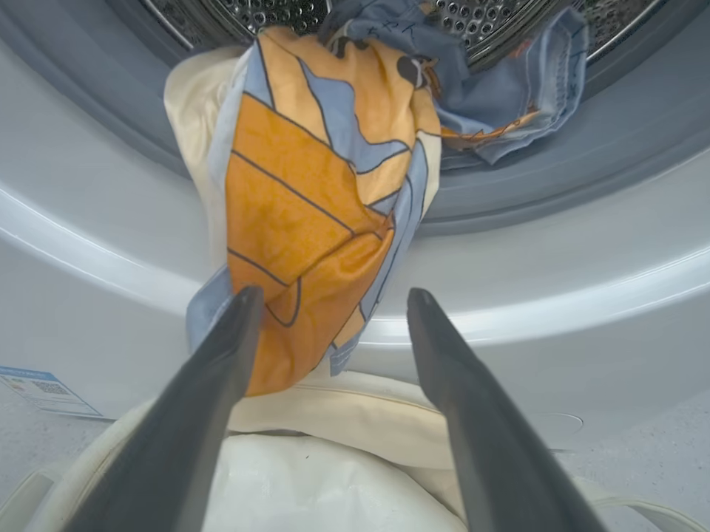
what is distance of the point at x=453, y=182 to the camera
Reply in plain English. About 18.4 centimeters from the camera.
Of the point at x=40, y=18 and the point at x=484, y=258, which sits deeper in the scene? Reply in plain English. It's the point at x=484, y=258.
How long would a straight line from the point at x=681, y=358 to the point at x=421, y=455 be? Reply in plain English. The distance is about 19.5 centimeters.
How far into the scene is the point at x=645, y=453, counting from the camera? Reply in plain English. The point at x=645, y=453 sits about 47.4 centimeters away.
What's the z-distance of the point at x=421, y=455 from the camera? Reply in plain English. Its depth is about 29.0 centimeters.
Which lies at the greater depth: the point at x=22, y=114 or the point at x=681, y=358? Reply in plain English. Looks like the point at x=681, y=358.
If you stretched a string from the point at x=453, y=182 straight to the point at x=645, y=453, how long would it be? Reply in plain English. About 52.1 centimeters.
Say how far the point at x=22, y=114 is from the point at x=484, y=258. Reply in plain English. Looks like 23.6 centimeters.
